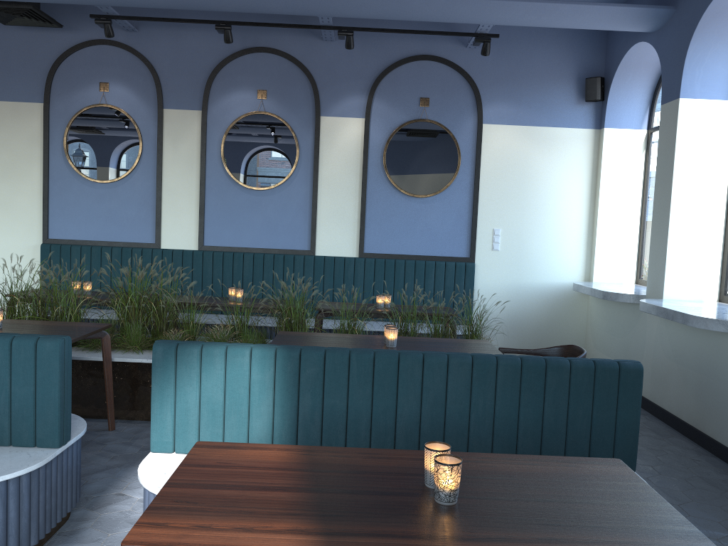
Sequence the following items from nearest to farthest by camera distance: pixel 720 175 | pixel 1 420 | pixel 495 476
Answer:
pixel 495 476 < pixel 1 420 < pixel 720 175

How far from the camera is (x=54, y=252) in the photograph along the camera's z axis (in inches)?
273

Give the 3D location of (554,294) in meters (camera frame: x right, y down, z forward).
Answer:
(2.14, 0.24, 7.08)

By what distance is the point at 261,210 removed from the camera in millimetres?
6984

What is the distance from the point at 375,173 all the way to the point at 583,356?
145 inches

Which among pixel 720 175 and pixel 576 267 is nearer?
pixel 720 175

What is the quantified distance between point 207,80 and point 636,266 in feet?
16.8

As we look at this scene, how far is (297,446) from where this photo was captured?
213cm

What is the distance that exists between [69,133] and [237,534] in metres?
6.48

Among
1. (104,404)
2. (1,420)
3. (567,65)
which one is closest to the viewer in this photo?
(1,420)

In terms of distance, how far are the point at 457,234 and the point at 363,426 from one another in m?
4.47

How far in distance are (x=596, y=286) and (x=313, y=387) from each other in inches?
175

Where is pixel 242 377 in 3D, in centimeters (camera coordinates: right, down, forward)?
(-54, 47, 280)

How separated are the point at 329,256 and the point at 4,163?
3.71 meters

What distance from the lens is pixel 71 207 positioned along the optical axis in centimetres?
697

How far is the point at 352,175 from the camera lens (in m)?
6.96

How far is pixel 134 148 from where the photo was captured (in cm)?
691

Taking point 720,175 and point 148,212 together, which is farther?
point 148,212

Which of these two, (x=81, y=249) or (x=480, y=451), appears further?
(x=81, y=249)

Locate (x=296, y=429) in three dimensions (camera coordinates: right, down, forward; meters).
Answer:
(-0.30, 0.70, 2.82)

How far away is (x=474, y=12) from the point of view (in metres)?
5.48

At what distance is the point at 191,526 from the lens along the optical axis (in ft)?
5.09

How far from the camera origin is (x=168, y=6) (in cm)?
562
